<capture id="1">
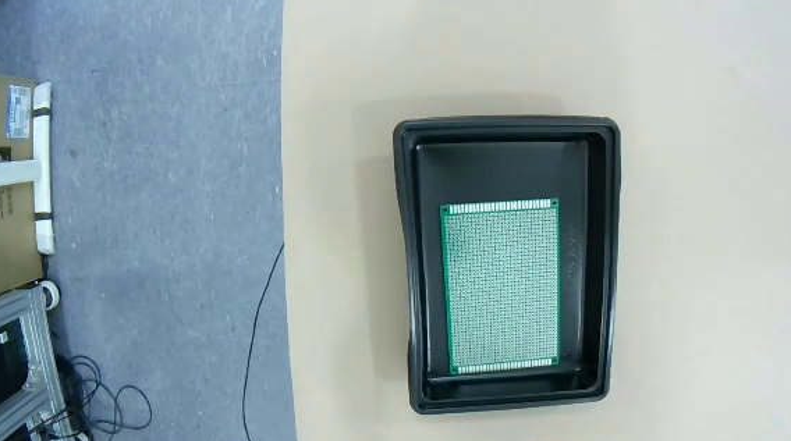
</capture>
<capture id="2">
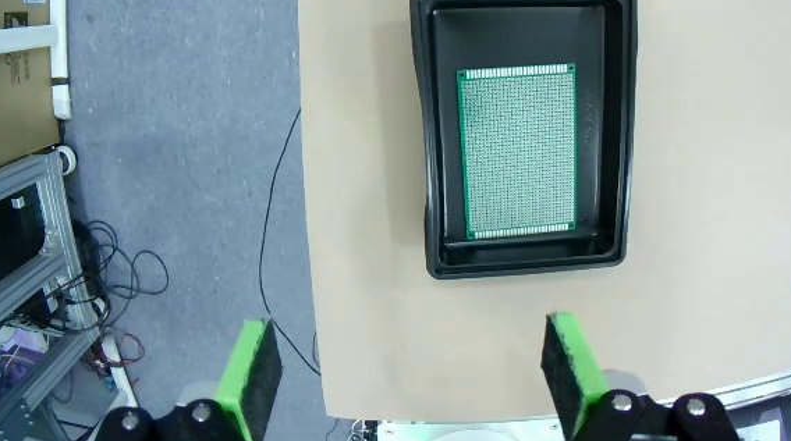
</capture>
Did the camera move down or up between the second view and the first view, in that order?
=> Up.
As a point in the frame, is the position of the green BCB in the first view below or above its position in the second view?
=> Below.
